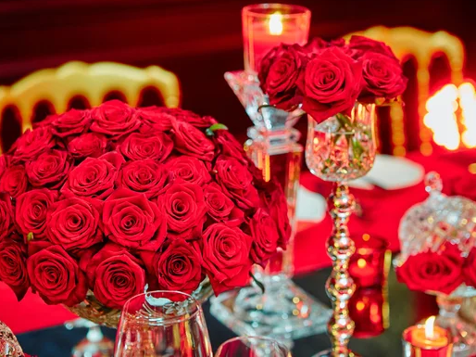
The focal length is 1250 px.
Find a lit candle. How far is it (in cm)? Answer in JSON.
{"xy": [271, 30], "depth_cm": 161.1}
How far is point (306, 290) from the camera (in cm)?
172.5
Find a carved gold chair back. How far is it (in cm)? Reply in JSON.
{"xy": [70, 89], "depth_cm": 232.8}
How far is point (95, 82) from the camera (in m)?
2.350
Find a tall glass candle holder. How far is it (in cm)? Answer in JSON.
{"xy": [281, 168], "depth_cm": 164.9}
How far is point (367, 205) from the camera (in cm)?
197.9
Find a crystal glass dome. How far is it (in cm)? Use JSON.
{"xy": [442, 223], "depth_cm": 160.1}
